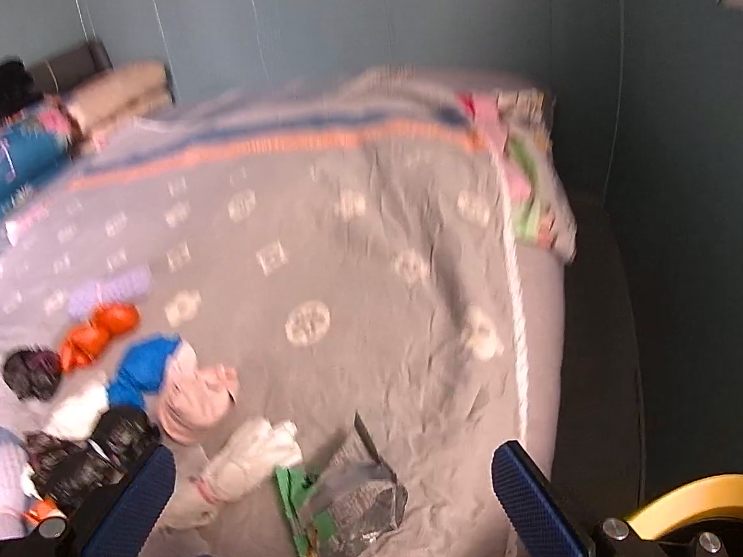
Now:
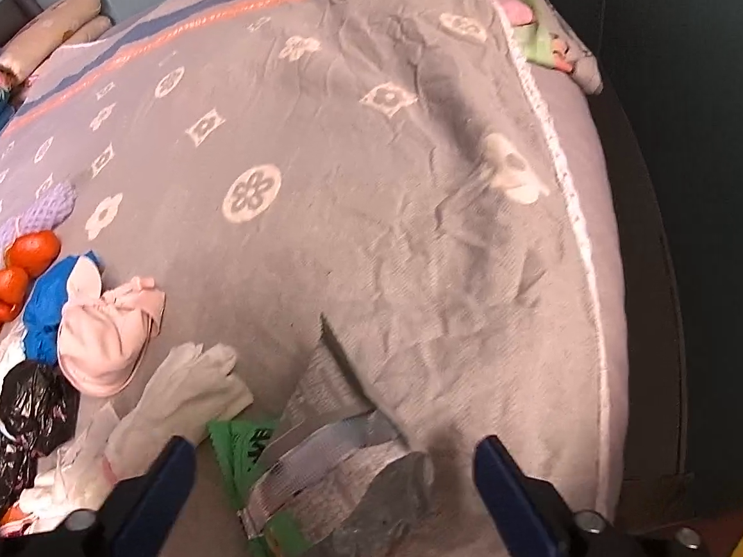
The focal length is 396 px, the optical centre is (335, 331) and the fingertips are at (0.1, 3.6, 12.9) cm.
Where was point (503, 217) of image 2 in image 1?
[468, 367]
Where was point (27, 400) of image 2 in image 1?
[129, 433]
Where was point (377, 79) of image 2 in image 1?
[404, 247]
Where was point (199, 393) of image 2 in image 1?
[271, 447]
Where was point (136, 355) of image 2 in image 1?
[221, 418]
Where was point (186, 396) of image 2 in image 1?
[267, 447]
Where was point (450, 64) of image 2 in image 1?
[457, 245]
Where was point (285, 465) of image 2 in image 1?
[327, 488]
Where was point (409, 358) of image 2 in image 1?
[401, 443]
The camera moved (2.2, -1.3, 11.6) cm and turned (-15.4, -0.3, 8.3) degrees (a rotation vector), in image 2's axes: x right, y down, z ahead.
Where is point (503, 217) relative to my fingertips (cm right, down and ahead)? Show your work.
Same point in image 1: (468, 367)
Lens distortion: too large to triangulate
Estimated depth: about 16.7 cm
Right of the camera: about 7.8 cm
Down from the camera: about -5.3 cm
Offset = (right, down, depth) - fingertips = (7.8, -5.3, 16.7) - (0.1, 3.6, 12.9) = (7.7, -8.9, 3.8) cm
Between the fingers? no
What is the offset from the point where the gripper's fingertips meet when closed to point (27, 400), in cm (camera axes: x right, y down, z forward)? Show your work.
Same point in image 1: (129, 433)
Lens distortion: too large to triangulate
Estimated depth: about 17.5 cm
Right of the camera: about -17.9 cm
Down from the camera: about 4.0 cm
Offset = (right, down, depth) - fingertips = (-17.9, 4.0, 17.5) - (0.1, 3.6, 12.9) = (-18.0, 0.4, 4.6) cm
Between the fingers? no
